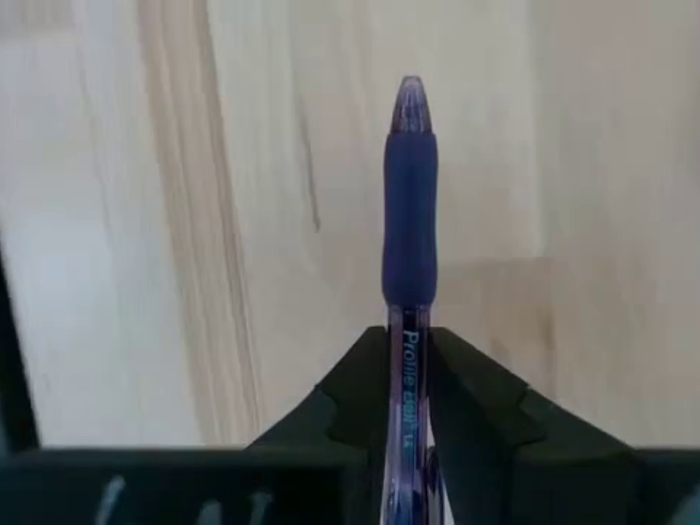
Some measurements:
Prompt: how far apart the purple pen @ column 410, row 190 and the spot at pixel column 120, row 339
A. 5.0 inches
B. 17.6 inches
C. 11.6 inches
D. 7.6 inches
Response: A

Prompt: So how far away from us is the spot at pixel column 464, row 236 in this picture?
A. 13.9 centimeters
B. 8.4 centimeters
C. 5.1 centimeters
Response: A

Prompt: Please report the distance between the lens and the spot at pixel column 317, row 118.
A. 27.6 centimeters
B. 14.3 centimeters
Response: B

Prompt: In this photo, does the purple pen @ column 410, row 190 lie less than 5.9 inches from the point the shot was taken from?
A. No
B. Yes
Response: B

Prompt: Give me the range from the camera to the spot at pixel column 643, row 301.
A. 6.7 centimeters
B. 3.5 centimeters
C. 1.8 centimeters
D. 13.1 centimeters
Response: D

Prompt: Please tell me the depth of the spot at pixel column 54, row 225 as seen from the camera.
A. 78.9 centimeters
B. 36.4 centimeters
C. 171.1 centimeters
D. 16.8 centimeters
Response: D

